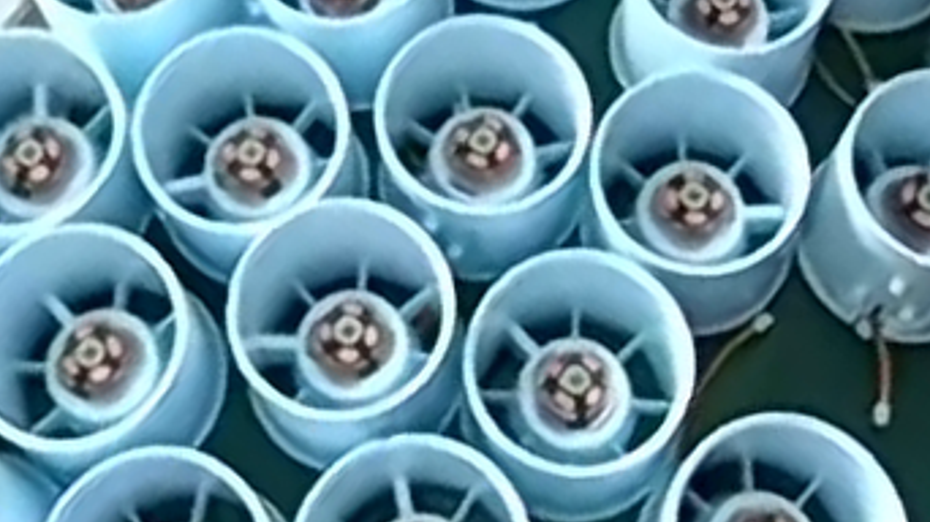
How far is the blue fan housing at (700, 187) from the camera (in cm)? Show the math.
Endpoints: (700, 69), (700, 337)
True size: about 6.6 cm
Size in pixels = 337 - 69 = 268 px
Focal length: about 1600 px
Depth = focal length * true size / size in pixels = 1600 * 6.6 / 268 = 39.4 cm
